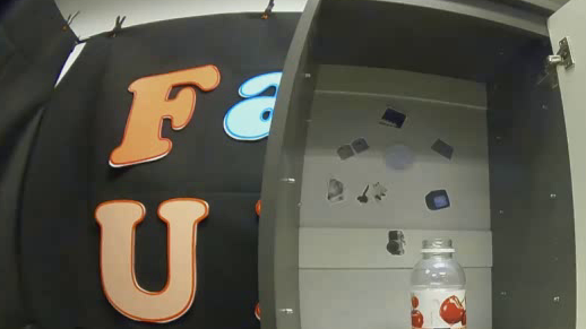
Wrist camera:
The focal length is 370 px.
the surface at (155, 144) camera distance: 841 mm
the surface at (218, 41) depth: 993 mm
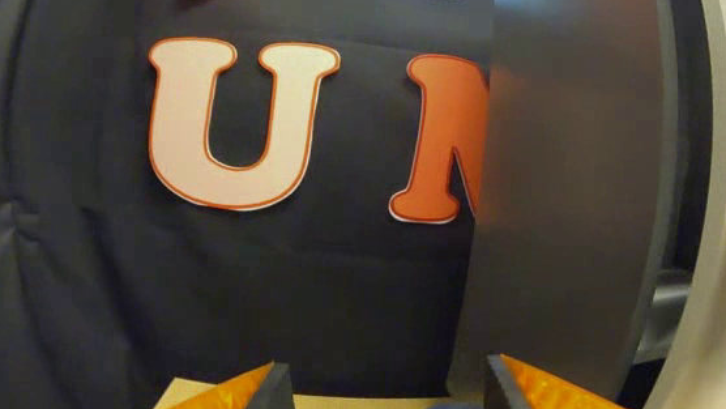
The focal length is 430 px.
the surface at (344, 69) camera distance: 600 mm
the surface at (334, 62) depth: 593 mm
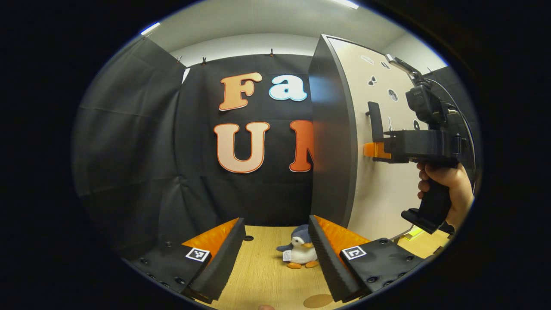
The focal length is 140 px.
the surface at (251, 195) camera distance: 711 mm
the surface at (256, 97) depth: 715 mm
